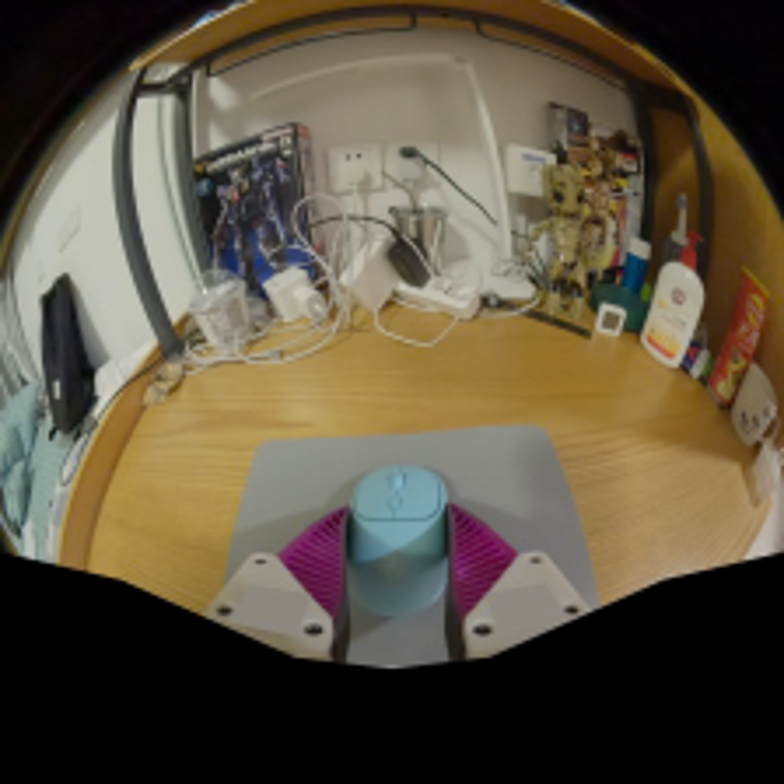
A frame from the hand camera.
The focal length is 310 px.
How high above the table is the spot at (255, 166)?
24.8 centimeters

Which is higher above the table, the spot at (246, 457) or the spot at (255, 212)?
The spot at (255, 212)

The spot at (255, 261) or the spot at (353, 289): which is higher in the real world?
The spot at (255, 261)

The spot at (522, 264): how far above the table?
4.5 centimeters

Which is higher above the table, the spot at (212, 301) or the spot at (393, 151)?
The spot at (393, 151)

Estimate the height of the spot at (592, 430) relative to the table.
0.0 centimeters

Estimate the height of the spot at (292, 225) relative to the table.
13.4 centimeters

